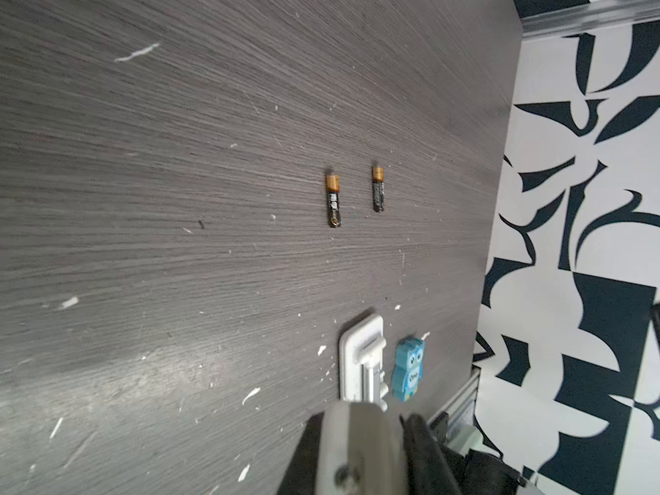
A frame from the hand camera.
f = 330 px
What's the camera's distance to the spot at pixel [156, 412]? 8.1in
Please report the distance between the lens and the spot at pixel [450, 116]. 17.4in
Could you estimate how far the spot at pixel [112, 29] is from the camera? 6.4in
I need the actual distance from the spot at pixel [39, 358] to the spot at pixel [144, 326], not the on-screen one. 1.7in
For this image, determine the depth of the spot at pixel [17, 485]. 6.5in
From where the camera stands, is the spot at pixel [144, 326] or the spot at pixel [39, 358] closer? The spot at pixel [39, 358]
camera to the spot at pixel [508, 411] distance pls 28.4in
